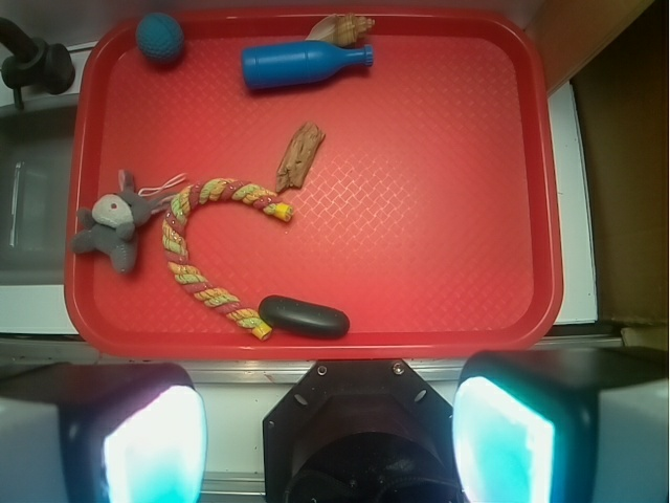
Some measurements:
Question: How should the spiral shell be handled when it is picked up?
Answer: The shell should be grasped gently with light, even pressure, as it may chip or crack.

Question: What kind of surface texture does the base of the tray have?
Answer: The base of the tray has a fine, raised crisscross texture.

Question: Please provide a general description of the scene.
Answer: A red tray holds a small assortment of objects, including a blue ball, a blue bottle, a shell, a piece of wood, a multicoloured rope, a grey plush toy and a dark smooth stone. The items lie mostly towards the left and top of the tray, leaving the right side largely empty. Parts of the gripper are visible along the bottom of the view, and a grey basin with a black tap appears at the left.

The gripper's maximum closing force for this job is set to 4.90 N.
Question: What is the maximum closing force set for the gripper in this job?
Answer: The maximum closing force is set to 4.90 N.

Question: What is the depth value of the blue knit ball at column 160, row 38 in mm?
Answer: The blue knit ball at column 160, row 38 appears at a camera distance of 283 millimetres.

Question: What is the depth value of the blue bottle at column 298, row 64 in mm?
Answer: The scene depth at the blue bottle at column 298, row 64 is 283 millimetres.

